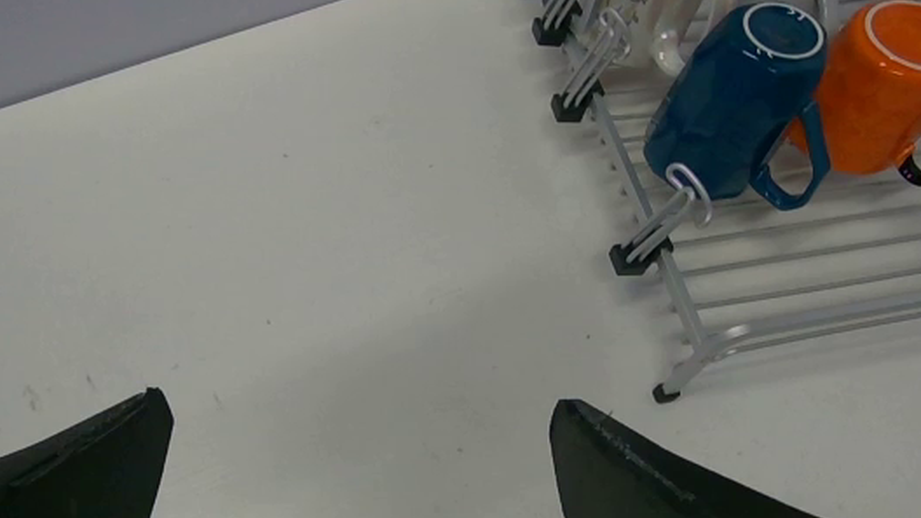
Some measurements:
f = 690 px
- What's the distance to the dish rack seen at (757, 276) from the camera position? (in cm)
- Estimated at 51 centimeters.
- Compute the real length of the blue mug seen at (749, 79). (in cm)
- Estimated 13 centimeters.
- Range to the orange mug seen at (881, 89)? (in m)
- 0.44 meters from the camera.
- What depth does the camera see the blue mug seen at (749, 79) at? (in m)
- Looks like 0.40 meters.
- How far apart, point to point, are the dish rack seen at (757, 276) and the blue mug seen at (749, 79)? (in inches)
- Roughly 7 inches.
